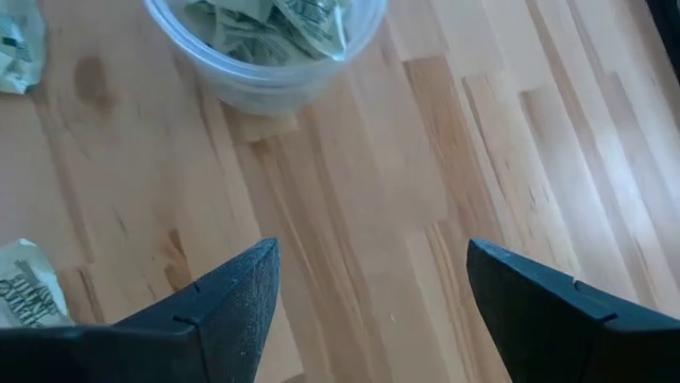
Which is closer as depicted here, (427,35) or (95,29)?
(95,29)

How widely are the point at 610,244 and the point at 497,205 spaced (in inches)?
4.32

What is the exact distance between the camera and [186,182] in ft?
0.67

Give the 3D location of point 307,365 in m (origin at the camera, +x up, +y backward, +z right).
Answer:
(-0.103, -0.207, -0.023)

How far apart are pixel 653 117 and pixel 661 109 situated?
14 millimetres

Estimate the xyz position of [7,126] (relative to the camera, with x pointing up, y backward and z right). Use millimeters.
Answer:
(37, -186, -184)

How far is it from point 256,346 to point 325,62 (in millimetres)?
112

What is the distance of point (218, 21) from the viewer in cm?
16.5

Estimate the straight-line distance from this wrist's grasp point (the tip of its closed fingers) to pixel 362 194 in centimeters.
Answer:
12.4

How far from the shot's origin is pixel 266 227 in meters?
0.21

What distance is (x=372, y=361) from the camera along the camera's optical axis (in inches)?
8.57

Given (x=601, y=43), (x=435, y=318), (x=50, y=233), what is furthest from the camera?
(x=601, y=43)

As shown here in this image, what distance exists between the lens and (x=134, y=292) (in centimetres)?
19.0

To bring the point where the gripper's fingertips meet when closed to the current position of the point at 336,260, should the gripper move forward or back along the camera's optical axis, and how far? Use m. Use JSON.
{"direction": "forward", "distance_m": 0.112}

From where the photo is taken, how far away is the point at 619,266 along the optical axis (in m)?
0.28

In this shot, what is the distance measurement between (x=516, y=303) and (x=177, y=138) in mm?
199

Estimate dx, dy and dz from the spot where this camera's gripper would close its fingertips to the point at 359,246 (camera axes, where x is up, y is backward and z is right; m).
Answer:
(-0.016, -0.117, -0.001)

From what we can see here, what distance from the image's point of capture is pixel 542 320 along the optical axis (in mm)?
72

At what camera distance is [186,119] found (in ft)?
0.69

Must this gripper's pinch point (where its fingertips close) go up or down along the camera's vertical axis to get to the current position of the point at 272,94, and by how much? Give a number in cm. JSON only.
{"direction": "up", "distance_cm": 6.8}

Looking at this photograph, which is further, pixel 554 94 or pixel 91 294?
pixel 554 94

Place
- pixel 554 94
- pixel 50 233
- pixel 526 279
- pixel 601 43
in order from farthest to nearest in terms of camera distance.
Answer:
pixel 601 43 > pixel 554 94 > pixel 50 233 > pixel 526 279

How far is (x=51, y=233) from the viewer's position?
18.4 cm

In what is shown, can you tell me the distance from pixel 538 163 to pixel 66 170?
1.045 ft

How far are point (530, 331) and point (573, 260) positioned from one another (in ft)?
0.77

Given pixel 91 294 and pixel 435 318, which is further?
pixel 435 318

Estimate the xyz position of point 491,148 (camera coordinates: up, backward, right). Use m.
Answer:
(0.034, -0.263, 0.111)
